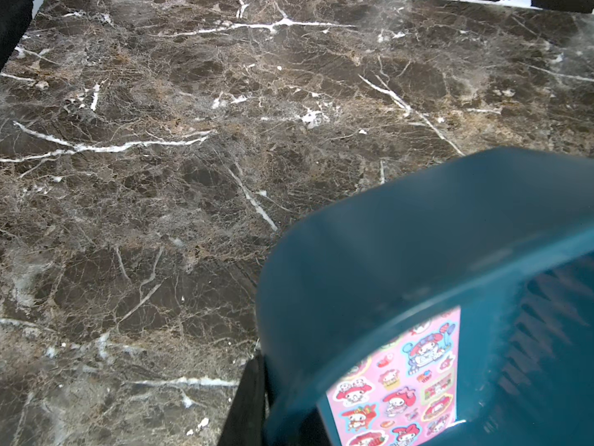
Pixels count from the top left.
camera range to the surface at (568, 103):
39 cm
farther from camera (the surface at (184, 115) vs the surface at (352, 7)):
The surface at (352, 7)
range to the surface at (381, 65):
38 cm
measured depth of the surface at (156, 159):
29 cm
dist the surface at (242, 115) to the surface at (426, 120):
22 cm
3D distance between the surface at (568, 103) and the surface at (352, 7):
31 cm
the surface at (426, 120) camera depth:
35 cm
